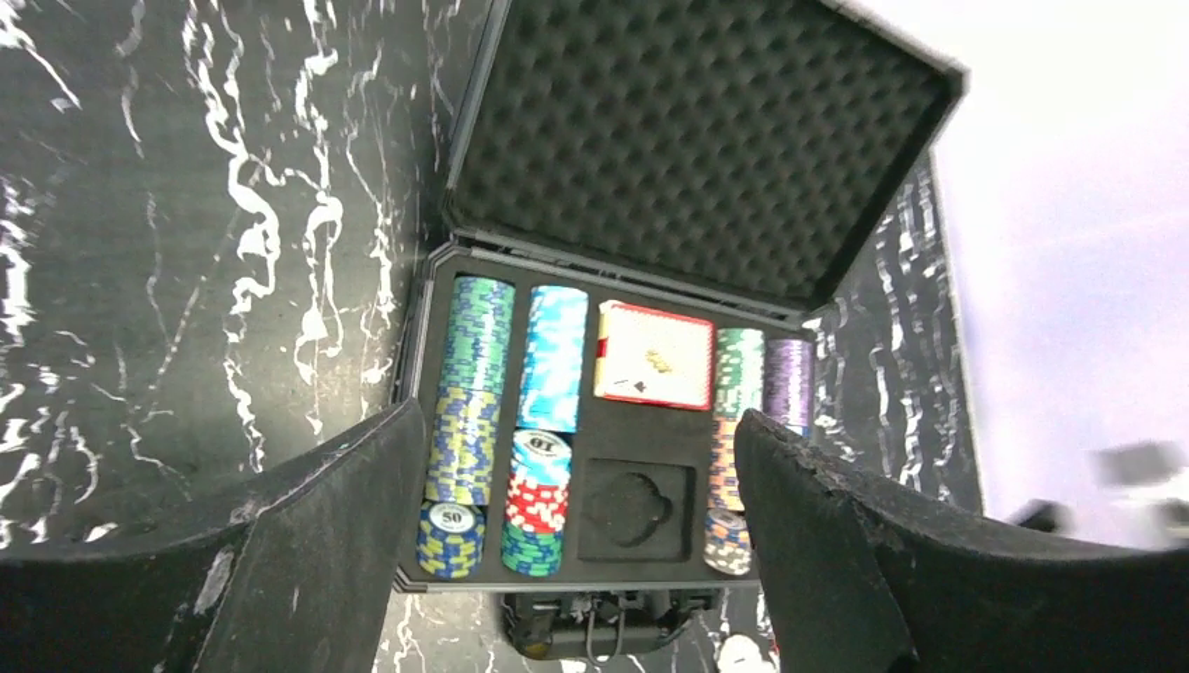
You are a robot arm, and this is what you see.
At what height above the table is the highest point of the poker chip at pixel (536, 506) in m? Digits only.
0.067
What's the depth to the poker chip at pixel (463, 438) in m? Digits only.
0.352
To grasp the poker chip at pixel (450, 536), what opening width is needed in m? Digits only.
0.037
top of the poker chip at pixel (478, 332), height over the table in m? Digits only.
0.067
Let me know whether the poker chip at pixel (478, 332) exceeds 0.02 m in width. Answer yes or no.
Yes.
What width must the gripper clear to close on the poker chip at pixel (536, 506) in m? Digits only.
0.038
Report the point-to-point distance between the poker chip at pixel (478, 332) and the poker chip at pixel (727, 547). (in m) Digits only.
0.236
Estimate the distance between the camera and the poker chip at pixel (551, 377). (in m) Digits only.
0.380
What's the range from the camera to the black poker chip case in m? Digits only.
0.429
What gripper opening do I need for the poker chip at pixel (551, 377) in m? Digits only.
0.037
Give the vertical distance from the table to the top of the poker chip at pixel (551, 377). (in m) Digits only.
0.069
